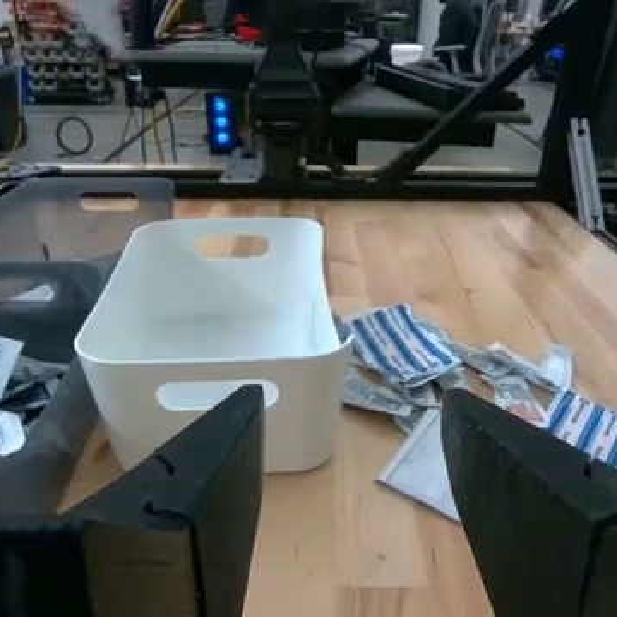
Q1. How far does the blue-striped white packet at [602, 431] sit to either side of the jaws?
A1. 16.8 cm to the right

Q2. How far should I advance the hand so its fingertips are level with the blue-striped white packet at [602, 431]?
A2. 19.5 cm

Q3. how about the blue-striped white packet at [602, 431], up or down from the gripper's centerline in the gripper cam?
A3. Down

